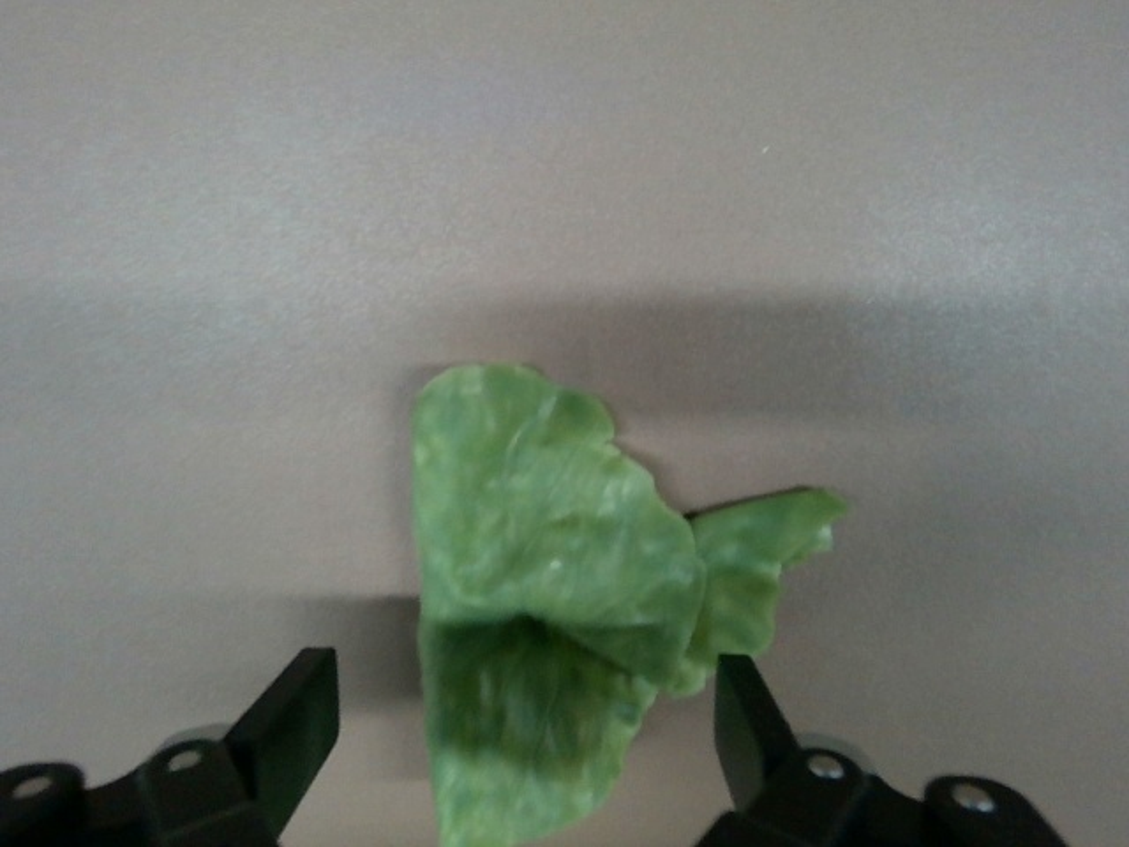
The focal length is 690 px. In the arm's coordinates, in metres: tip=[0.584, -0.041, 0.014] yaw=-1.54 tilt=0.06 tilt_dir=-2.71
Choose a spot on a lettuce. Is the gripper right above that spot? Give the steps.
Lettuce: at (538, 584)
Going straight down, the gripper lands at: (527, 689)
Offset right in the image ≈ 0.004 m
Offset up in the image ≈ 0.026 m
Image right, in the arm's axes = (cos(yaw), sin(yaw)) = (cos(-1.54), sin(-1.54)) = (0.031, -1.000)
Image up, in the arm's axes = (-sin(yaw), cos(yaw)) = (1.000, 0.031)
Move = offset right × image right + offset up × image up = 0.004 × (0.031, -1.000) + 0.026 × (1.000, 0.031) = (0.026, -0.003) m
New position = tip + move = (0.584, -0.041) + (0.026, -0.003) = (0.610, -0.044) m
Length of the move = √(0.026² + (-0.003)²) = 0.026 m
Lined up (within 0.02 m)? 0.026 ≥ 0.02, so no
